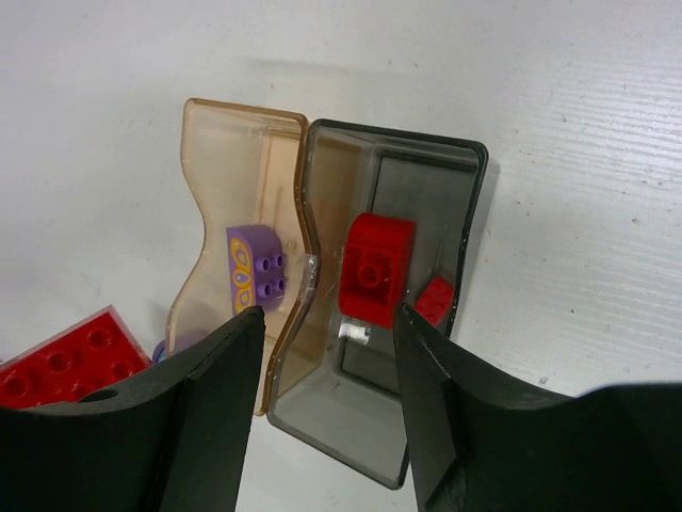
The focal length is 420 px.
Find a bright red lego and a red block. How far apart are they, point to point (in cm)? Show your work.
Bright red lego: at (91, 356), depth ≈ 16.9 cm
Red block: at (434, 303), depth ≈ 22.6 cm
Gap across the image ≈ 15.2 cm
Depth gap = 22.6 − 16.9 = 5.7 cm
Total distance = √(gap across the image² + depth gap²) = √(15.2² + 5.7²) = 16.2 cm
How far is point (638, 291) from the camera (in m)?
0.192
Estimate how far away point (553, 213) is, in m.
0.204
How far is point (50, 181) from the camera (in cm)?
40.5
